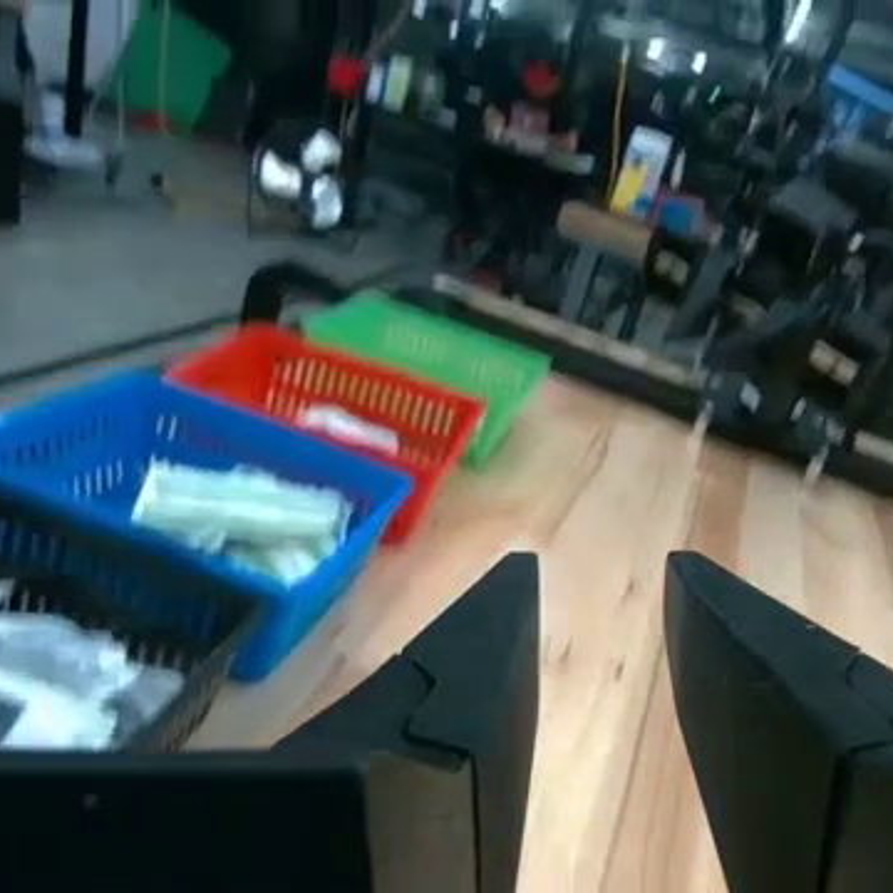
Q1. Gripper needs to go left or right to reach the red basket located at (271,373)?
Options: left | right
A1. left

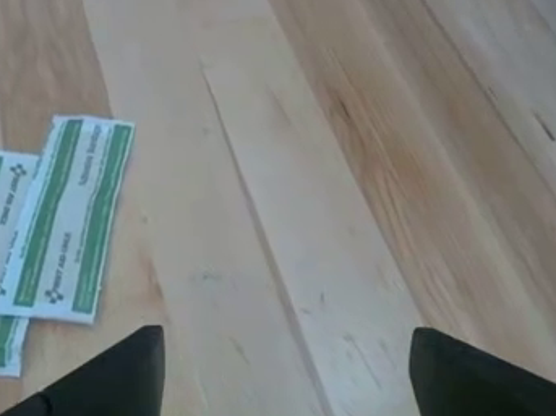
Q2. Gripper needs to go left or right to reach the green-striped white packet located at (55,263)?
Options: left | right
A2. left

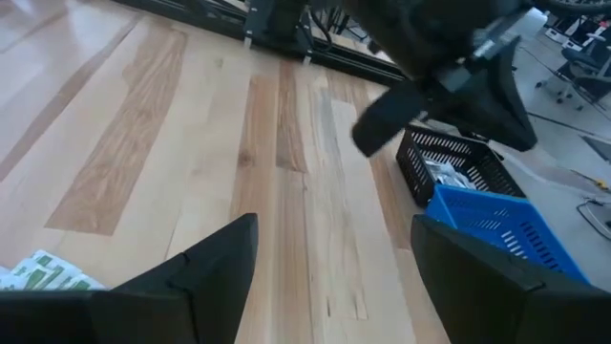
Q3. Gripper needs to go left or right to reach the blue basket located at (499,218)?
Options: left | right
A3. right

